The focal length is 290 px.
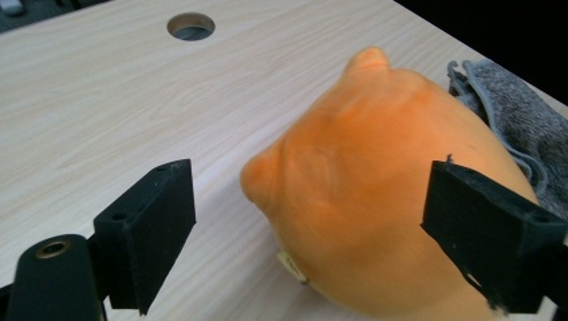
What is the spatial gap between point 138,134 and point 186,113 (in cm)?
4.2

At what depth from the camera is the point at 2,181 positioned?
0.653ft

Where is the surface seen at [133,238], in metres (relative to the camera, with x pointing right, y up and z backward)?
(-0.033, -0.017, -0.063)

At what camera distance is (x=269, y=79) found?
28.2 centimetres

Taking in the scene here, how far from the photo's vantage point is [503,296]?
65 millimetres

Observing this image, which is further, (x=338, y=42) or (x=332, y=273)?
(x=338, y=42)

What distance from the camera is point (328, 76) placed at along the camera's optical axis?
294mm

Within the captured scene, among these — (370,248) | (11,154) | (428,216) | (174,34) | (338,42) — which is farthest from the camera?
(338,42)

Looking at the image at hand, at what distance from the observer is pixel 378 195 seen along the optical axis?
123mm

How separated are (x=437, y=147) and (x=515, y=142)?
0.538 ft

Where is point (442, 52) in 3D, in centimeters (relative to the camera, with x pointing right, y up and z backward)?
(18.7, 12.7, -34.0)

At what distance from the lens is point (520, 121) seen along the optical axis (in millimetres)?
219

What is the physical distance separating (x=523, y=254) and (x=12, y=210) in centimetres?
26.3

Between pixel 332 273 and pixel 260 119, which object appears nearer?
pixel 332 273

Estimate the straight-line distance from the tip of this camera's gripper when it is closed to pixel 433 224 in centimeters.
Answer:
4.5

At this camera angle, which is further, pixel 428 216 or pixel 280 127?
pixel 280 127

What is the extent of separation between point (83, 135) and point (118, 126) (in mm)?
26

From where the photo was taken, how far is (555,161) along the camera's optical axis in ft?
0.712

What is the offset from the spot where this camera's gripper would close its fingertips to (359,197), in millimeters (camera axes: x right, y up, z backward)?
(23, -8, -12)

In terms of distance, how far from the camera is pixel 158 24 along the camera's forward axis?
306mm

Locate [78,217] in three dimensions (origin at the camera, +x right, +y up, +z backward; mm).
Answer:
(-137, -38, -192)

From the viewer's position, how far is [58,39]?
0.912 feet

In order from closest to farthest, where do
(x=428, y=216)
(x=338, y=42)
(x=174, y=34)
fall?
(x=428, y=216), (x=174, y=34), (x=338, y=42)

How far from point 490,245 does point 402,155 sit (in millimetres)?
51

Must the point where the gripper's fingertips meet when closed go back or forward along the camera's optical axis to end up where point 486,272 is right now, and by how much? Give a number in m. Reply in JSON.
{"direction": "back", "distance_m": 0.044}

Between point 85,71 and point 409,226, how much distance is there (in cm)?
29.2

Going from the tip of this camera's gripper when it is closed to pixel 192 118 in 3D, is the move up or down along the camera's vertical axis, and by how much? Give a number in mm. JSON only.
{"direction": "up", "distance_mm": 43}
